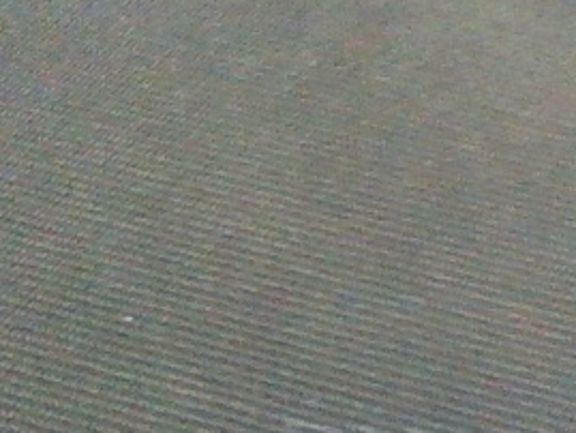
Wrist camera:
distance from camera to the dark carpet at (317, 106) = 221 mm.
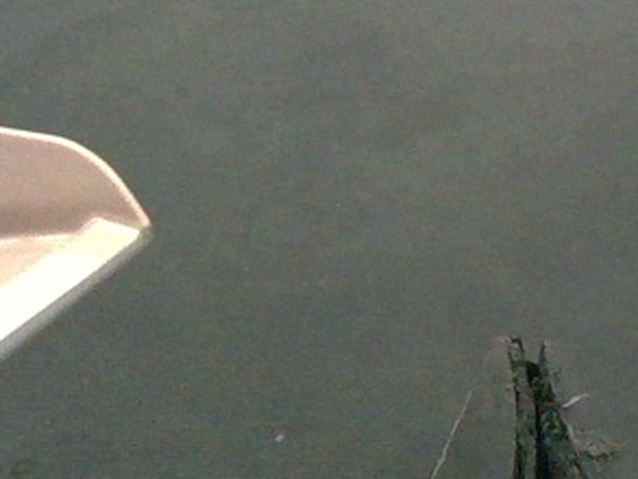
distance from camera to the surface at (491, 303) = 447 mm.
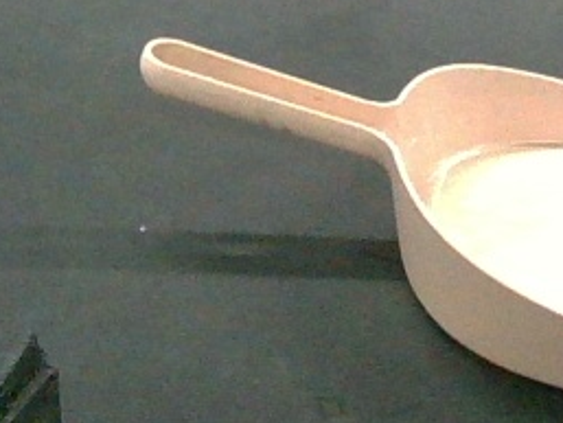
distance from camera to the surface at (257, 40) = 686 mm.
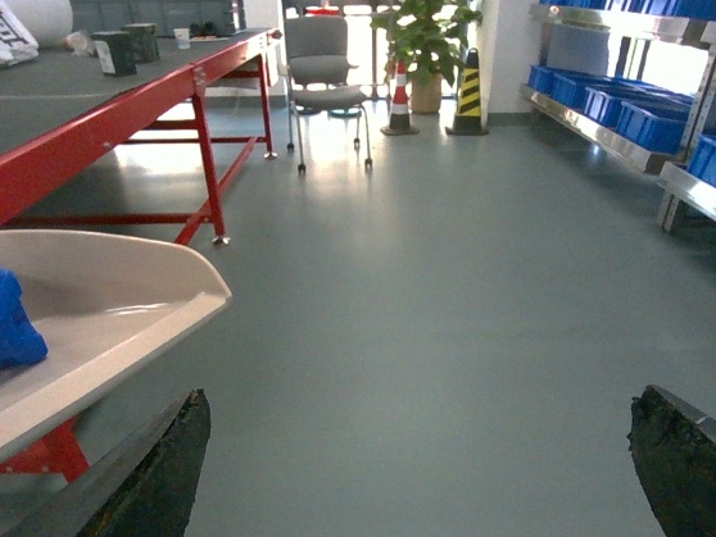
distance from camera to the tray at (103, 299) = 305 mm.
